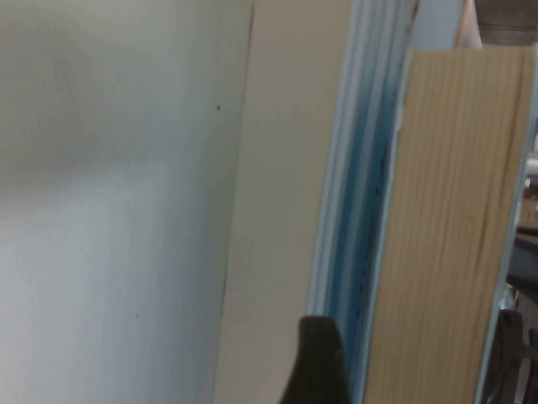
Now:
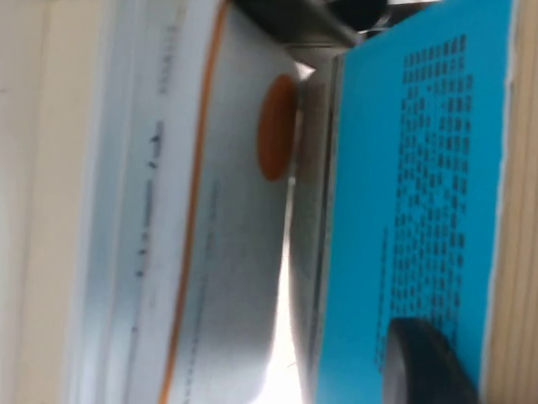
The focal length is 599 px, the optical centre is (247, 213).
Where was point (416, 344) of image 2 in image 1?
on the gripper
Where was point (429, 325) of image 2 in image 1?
on the gripper
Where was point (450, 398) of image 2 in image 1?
on the gripper
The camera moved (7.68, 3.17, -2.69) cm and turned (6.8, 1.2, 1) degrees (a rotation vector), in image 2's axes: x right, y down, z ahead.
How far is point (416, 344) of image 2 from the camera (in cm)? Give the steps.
Same point in image 1: it moves with the camera, so can't triangulate
Estimated depth ≈ 9.8 cm
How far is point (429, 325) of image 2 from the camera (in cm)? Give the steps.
Same point in image 1: it moves with the camera, so can't triangulate
Estimated depth ≈ 10.7 cm
